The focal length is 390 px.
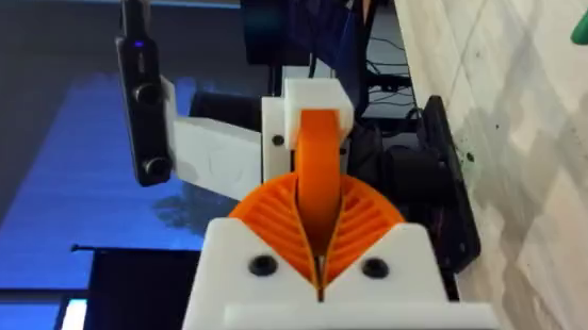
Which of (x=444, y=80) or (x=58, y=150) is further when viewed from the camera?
(x=58, y=150)

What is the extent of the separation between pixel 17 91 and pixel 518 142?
10.571 feet

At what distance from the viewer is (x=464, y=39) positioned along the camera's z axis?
389 millimetres

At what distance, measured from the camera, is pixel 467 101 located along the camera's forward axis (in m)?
0.384

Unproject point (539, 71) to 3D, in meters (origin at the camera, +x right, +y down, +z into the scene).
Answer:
(0.177, -0.067, 0.272)

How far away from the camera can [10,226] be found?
7.747 feet

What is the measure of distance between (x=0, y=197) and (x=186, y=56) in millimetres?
1450

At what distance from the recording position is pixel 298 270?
0.478 ft

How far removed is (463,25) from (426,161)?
14.6cm

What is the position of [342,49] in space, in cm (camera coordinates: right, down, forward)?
(13.0, -31.1, 103.8)

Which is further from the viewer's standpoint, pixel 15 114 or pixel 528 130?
pixel 15 114

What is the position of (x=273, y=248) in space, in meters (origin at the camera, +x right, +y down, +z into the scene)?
(-0.008, 0.033, 0.155)

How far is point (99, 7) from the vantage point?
10.102 ft

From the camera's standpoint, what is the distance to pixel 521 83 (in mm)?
292

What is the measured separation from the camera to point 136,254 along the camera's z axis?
152.8 centimetres

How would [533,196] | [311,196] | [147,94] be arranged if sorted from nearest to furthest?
[311,196] < [533,196] < [147,94]

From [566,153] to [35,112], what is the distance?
3102 mm

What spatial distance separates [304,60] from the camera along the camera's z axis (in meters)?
2.049

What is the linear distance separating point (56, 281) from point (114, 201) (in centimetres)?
52.6

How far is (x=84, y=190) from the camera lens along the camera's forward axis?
97.40 inches

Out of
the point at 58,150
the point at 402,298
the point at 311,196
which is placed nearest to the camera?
the point at 402,298

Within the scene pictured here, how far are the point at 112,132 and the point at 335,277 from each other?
110.05 inches

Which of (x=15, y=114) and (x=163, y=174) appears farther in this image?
(x=15, y=114)
